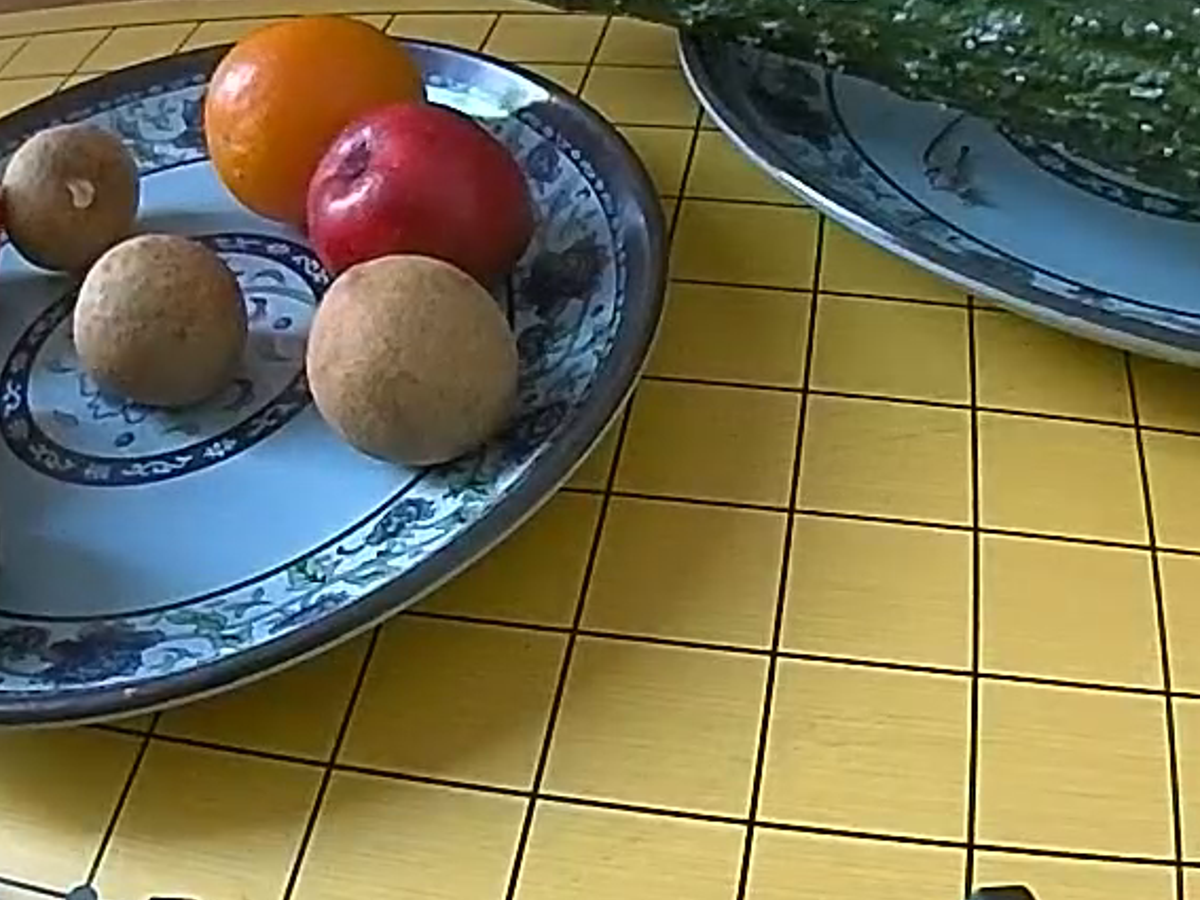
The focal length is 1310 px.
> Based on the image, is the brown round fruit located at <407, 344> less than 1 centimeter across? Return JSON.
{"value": false}
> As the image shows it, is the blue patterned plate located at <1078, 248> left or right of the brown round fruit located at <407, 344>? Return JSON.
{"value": "right"}
